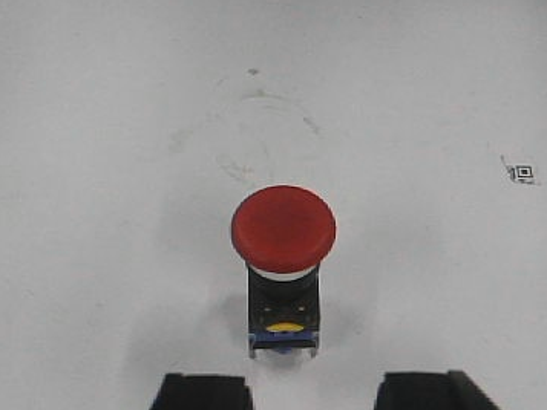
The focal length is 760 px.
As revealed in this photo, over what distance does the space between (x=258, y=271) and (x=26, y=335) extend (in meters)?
0.118

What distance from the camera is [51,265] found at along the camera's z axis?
13.68 inches

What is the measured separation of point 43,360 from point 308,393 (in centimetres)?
11.1

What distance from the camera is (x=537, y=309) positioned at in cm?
34.1

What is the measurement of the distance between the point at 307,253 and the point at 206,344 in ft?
0.277

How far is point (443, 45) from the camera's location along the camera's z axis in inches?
17.36

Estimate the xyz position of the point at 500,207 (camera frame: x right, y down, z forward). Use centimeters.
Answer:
(11.3, 0.1, 37.4)

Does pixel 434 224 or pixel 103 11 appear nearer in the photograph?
pixel 434 224

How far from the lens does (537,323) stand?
0.337 m

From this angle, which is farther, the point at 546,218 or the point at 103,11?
the point at 103,11

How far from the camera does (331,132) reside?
39.8cm

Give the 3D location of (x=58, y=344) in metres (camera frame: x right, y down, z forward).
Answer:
(-0.090, 0.059, 0.325)

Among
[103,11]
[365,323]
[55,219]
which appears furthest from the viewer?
[103,11]

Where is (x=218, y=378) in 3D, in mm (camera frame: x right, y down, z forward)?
(-8, 24, 105)

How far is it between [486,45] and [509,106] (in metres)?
0.049

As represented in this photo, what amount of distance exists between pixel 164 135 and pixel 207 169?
0.031 metres

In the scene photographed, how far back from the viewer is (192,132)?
39.7 centimetres

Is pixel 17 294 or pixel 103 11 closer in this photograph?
pixel 17 294

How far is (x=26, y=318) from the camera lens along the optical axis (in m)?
0.332

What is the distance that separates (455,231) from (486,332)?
0.055m

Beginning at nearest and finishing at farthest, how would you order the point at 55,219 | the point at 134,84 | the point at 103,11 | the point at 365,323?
the point at 365,323, the point at 55,219, the point at 134,84, the point at 103,11

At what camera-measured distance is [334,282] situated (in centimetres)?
34.7

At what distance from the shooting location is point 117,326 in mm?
331
